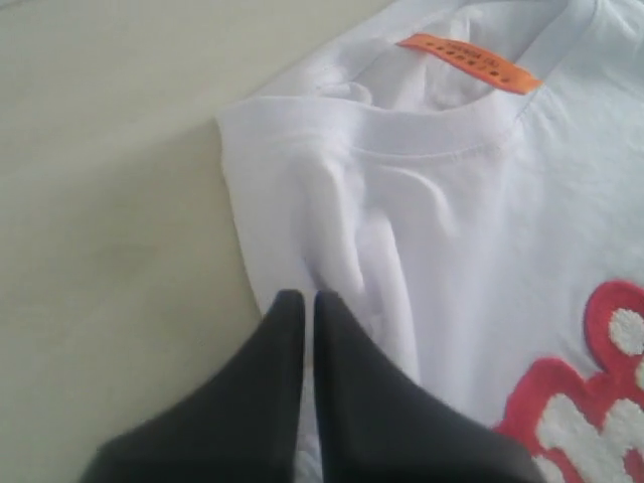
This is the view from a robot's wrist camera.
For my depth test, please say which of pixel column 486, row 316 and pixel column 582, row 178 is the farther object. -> pixel column 582, row 178
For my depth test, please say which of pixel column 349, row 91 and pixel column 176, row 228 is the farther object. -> pixel column 349, row 91
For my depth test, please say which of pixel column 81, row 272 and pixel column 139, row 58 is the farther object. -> pixel column 139, row 58
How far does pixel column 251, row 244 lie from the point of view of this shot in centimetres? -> roughly 17 centimeters
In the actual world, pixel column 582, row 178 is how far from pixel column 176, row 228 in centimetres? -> roughly 17 centimeters
